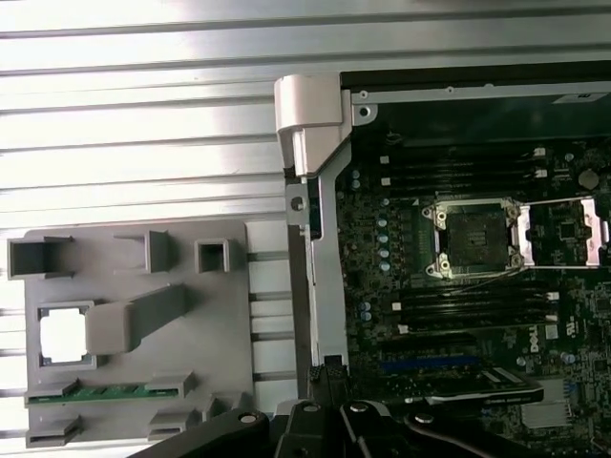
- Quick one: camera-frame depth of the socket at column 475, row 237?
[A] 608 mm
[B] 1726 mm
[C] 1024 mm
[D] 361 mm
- [D]
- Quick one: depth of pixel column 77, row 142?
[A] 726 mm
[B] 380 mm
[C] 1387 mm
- [B]
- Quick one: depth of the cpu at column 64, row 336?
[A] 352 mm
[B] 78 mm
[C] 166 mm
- [A]
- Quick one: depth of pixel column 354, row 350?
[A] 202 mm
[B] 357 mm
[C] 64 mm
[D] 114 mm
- [B]
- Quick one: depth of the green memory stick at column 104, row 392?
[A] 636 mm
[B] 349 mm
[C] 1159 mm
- [B]
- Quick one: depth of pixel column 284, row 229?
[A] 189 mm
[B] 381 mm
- [B]
